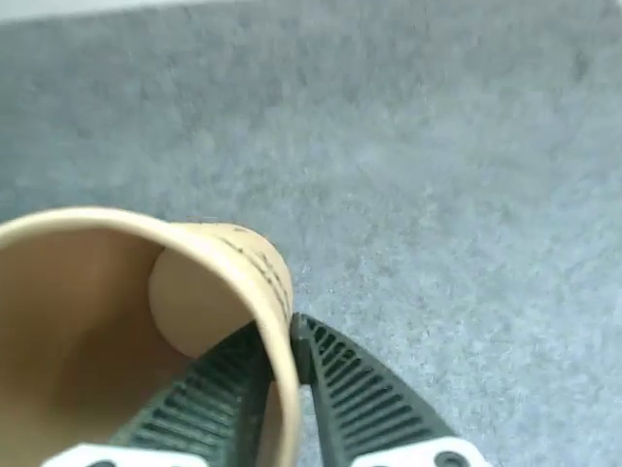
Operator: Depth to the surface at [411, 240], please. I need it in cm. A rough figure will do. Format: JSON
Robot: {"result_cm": 32}
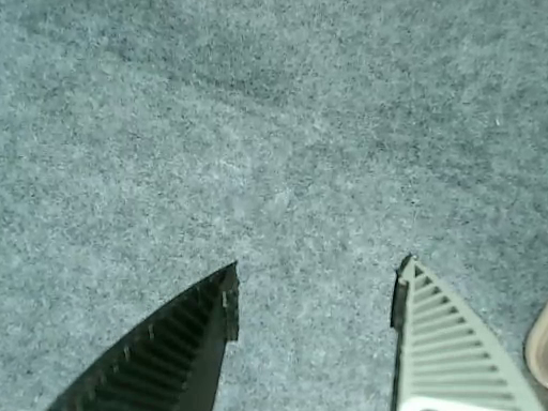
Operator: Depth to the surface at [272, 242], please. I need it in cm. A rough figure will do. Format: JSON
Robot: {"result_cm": 20}
